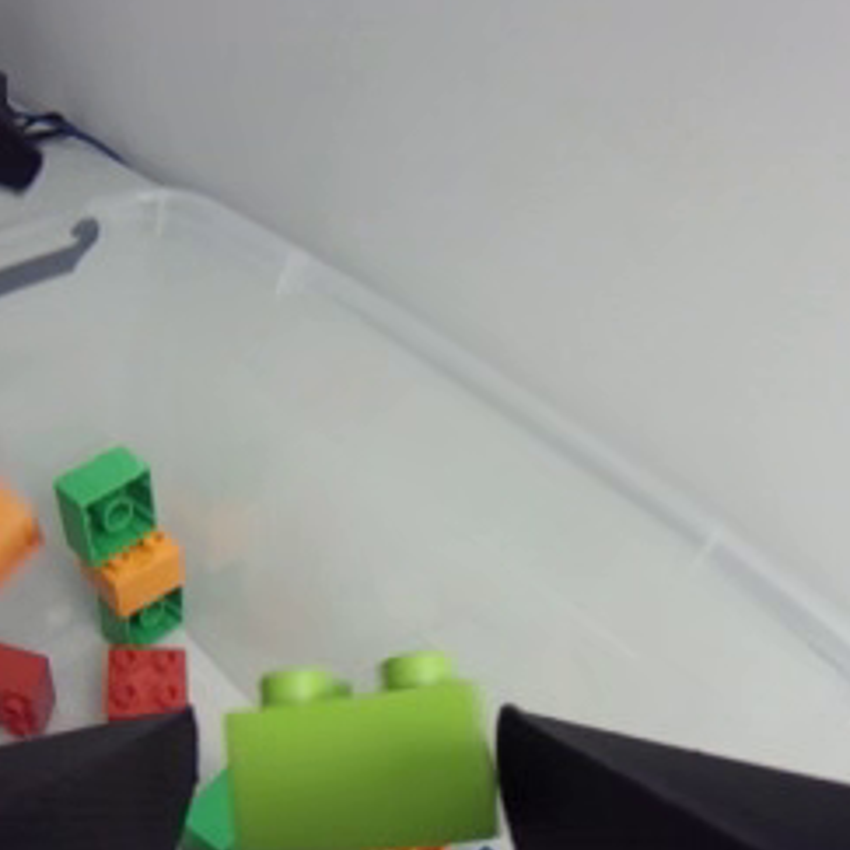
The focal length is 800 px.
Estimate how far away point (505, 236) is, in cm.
46.3
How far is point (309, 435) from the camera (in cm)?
24.3
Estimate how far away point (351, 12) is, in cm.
45.6
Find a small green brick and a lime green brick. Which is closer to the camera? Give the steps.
Small green brick: pixel (152, 624), depth ≈ 31.9 cm
Lime green brick: pixel (362, 771), depth ≈ 9.8 cm
Compare the depths: 9.8 < 31.9
Closer to the camera: lime green brick
